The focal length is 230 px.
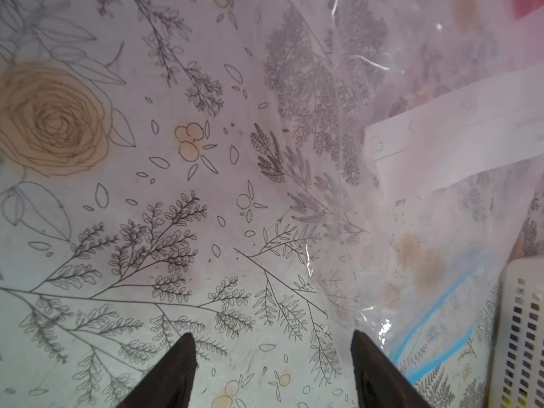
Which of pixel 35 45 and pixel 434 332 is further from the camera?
pixel 434 332

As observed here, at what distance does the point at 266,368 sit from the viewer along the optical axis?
0.472ft

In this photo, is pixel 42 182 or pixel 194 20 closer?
pixel 42 182

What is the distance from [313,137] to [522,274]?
30.7cm

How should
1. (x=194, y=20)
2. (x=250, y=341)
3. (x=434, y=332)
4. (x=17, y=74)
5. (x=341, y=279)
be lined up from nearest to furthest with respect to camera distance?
(x=17, y=74) < (x=194, y=20) < (x=250, y=341) < (x=341, y=279) < (x=434, y=332)

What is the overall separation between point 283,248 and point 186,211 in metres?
0.06

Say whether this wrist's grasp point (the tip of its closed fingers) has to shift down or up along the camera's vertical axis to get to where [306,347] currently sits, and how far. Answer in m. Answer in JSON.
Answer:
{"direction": "down", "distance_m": 0.040}

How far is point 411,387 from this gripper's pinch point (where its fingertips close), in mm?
50

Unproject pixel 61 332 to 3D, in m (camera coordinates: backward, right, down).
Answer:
(-0.099, -0.092, 0.052)

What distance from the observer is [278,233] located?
141 mm

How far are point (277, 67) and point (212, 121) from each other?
50 millimetres

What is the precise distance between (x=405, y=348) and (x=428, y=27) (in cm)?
25.8

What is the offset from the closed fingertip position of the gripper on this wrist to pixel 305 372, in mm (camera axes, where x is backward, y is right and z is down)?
(-65, 23, 57)

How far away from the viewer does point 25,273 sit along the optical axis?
3.66 inches

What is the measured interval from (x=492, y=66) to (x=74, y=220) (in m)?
0.36

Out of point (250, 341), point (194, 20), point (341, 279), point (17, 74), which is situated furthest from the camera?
point (341, 279)

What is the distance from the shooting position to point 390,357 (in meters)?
0.20

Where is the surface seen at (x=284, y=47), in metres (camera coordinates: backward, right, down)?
(-0.135, 0.007, -0.083)

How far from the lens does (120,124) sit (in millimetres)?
104

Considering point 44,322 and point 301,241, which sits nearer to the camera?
point 44,322

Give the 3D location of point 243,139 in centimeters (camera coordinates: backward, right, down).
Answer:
(-12.8, -1.6, -3.3)

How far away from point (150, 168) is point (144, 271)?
47 millimetres

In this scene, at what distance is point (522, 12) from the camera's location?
255 millimetres

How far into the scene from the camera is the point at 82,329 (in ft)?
0.33

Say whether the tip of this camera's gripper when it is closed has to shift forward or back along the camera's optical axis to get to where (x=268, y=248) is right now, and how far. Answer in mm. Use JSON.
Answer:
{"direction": "forward", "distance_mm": 47}

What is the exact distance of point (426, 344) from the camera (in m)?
0.22

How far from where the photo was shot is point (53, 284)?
0.318ft
